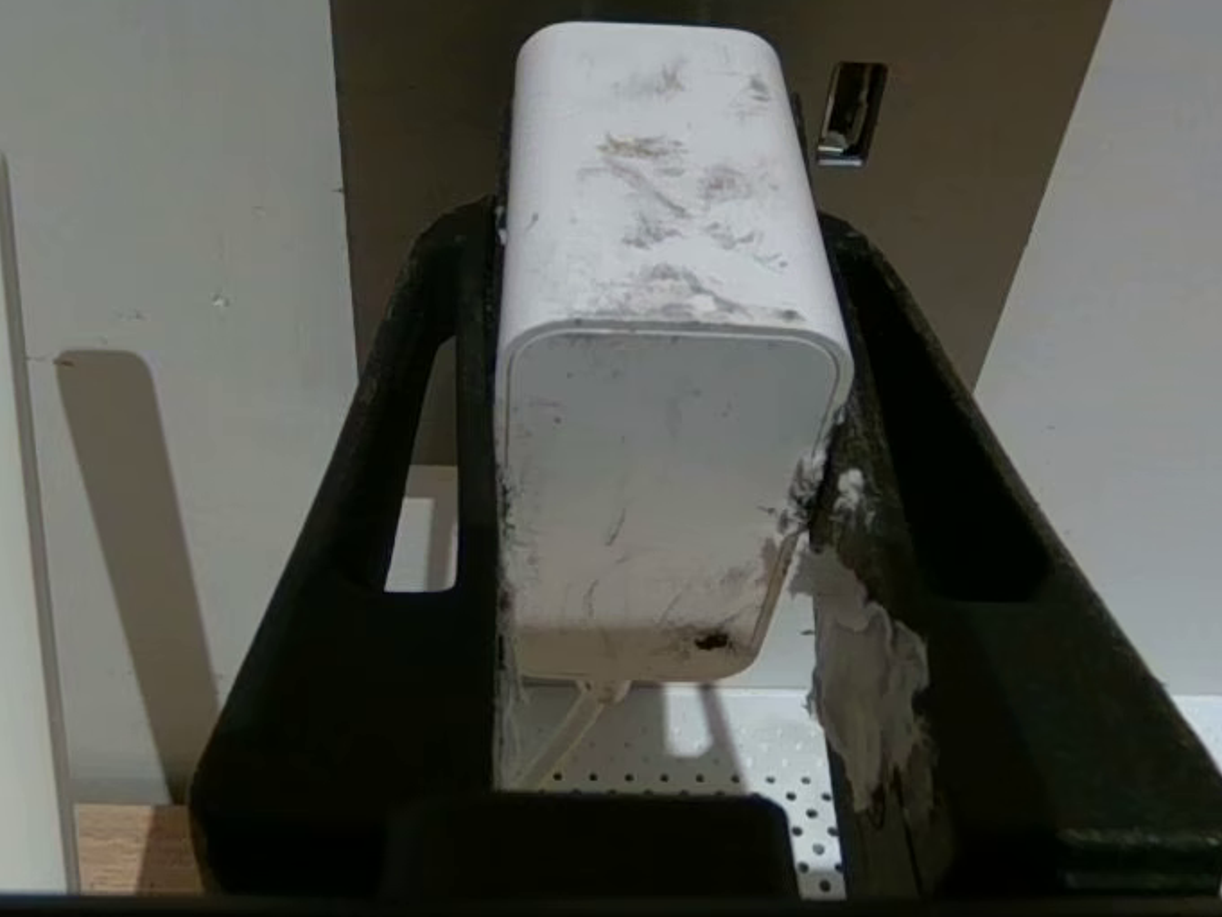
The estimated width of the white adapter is 0.030 meters.
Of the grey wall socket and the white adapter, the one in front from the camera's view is the white adapter.
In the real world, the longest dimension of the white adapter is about 0.069 meters.
